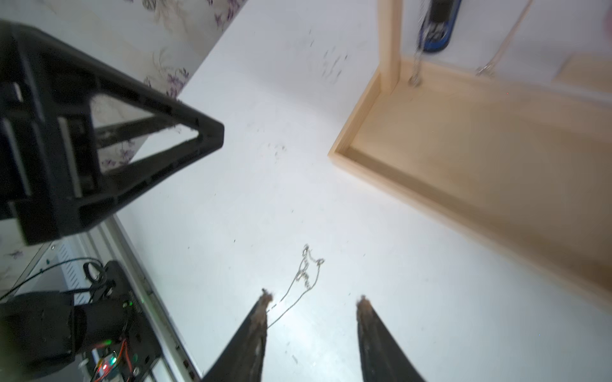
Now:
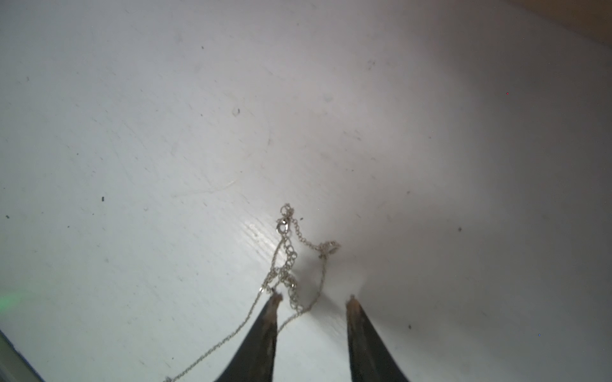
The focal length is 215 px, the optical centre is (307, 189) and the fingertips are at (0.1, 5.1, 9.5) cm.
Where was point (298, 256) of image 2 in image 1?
[309, 265]
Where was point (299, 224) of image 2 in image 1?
[310, 252]
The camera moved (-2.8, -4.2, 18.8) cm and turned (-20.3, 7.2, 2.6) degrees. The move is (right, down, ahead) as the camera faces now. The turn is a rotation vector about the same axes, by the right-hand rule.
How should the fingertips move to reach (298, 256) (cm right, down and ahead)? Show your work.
Same point in image 1: (309, 265)
Lens distortion: small, but non-square pixels can throw off triangulation
Depth ≈ 10.8 cm
Right of the camera ≈ -0.5 cm
Down from the camera ≈ 3.1 cm
Offset = (right, down, depth) - fingertips = (-0.5, 3.1, 10.8) - (0.1, 5.1, 9.5) = (-0.6, -2.0, 1.3) cm
If I closed now, would that point be between the fingertips? no
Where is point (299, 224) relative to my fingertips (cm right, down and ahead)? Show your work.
Same point in image 1: (310, 252)
Lens distortion: small, but non-square pixels can throw off triangulation
Depth ≈ 10.6 cm
Right of the camera = (x - centre x) · depth / focal length = (299 - 307) · 10.6 / 215 = -0.4 cm
Down from the camera = (y - centre y) · depth / focal length = (224 - 189) · 10.6 / 215 = 1.7 cm
Offset = (right, down, depth) - fingertips = (-0.4, 1.7, 10.6) - (0.1, 5.1, 9.5) = (-0.5, -3.4, 1.1) cm
If I closed now, would that point be between the fingertips? no
